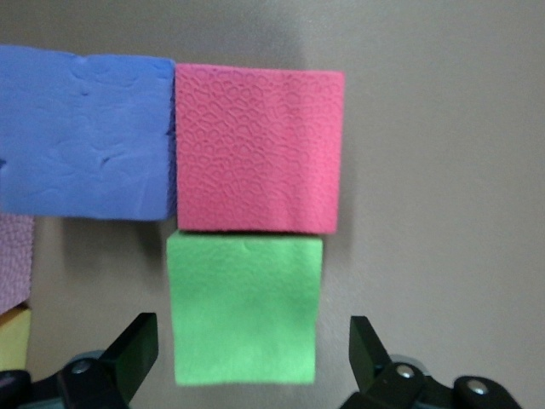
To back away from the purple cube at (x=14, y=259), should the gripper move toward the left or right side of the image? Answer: right
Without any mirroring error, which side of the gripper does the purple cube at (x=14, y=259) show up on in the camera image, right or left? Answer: left
